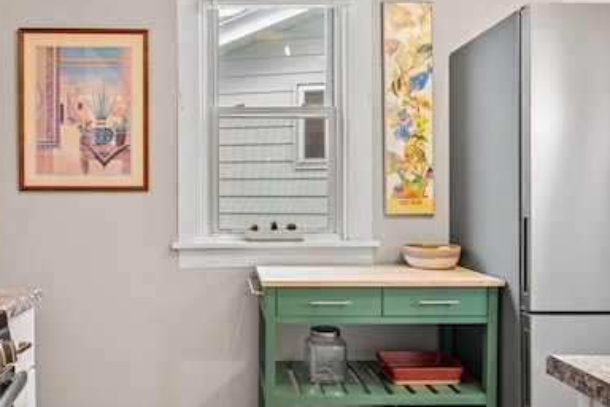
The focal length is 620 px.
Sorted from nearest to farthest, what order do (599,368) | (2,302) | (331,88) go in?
(599,368), (2,302), (331,88)

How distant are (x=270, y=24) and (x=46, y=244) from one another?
5.00 feet

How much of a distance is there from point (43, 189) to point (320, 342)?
4.79 feet

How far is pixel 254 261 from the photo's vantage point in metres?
2.92

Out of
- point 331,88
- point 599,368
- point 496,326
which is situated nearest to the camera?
point 599,368

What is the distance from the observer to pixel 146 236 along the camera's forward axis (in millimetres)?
2868

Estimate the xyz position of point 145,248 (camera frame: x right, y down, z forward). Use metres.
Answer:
(-0.76, 0.22, 2.87)

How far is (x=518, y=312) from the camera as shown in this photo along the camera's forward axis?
2382 millimetres

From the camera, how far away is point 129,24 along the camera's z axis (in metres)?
2.85

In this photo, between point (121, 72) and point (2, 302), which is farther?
point (121, 72)

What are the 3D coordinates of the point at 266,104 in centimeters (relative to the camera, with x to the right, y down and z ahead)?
(-20, -49, 304)

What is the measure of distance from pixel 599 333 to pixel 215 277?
1.58 m

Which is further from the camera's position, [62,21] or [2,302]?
[62,21]

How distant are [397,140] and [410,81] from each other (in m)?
0.29

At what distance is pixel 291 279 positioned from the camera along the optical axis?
2.42 meters

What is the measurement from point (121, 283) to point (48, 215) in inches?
18.8

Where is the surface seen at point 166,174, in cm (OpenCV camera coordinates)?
(-67, -14, 289)

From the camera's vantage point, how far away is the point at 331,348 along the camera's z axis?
2.63 meters

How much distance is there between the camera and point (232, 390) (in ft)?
9.57

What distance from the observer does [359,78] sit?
300 centimetres

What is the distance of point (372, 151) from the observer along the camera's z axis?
3023 millimetres

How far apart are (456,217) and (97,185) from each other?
1.70 meters
